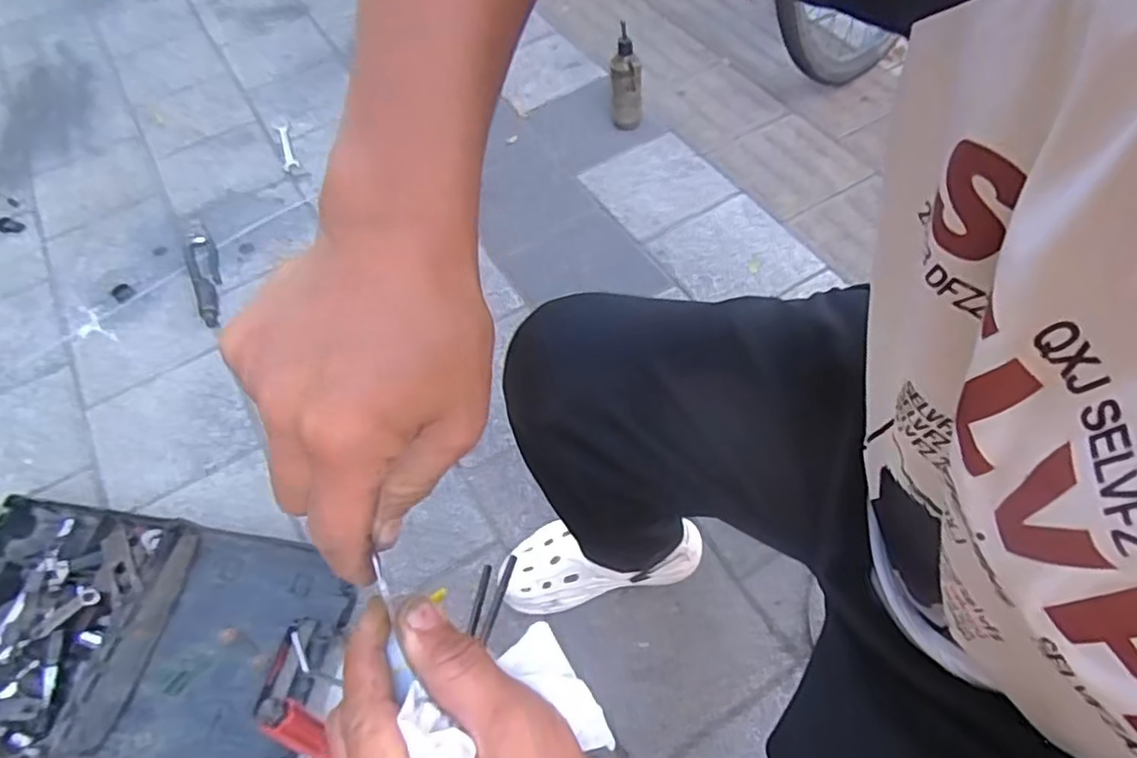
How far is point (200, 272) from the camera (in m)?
1.25
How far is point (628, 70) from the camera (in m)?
1.29
